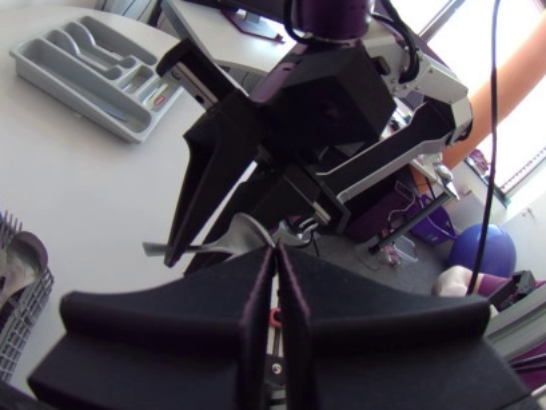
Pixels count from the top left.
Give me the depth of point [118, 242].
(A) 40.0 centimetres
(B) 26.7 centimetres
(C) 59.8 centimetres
A

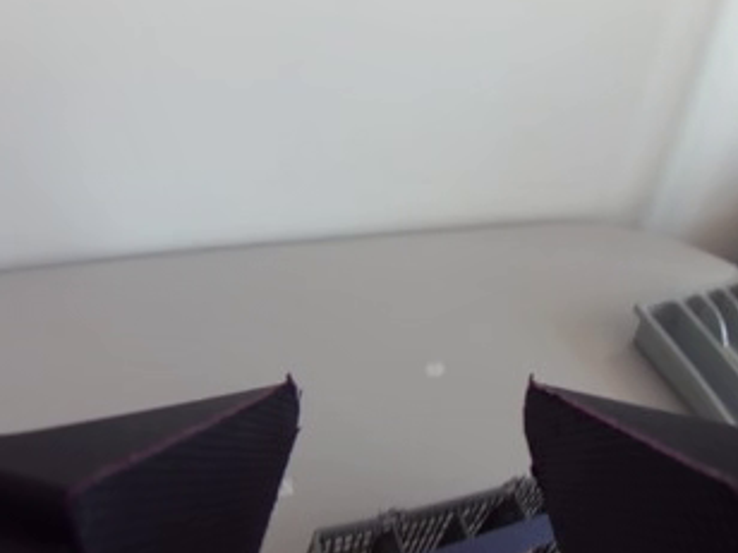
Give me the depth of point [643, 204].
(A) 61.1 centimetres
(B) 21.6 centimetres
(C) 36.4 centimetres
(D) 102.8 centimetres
D

